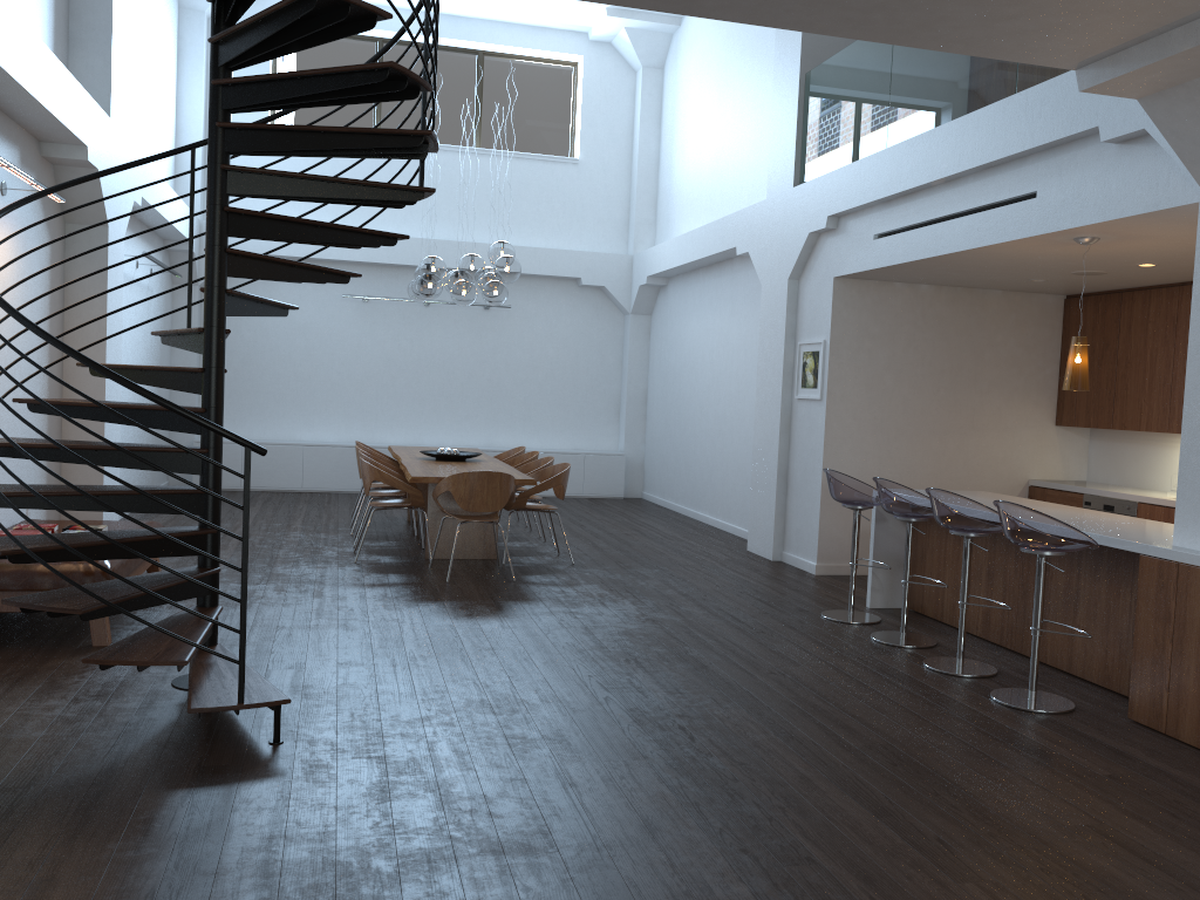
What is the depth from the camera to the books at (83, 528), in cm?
638.6
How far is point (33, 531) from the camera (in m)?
6.324
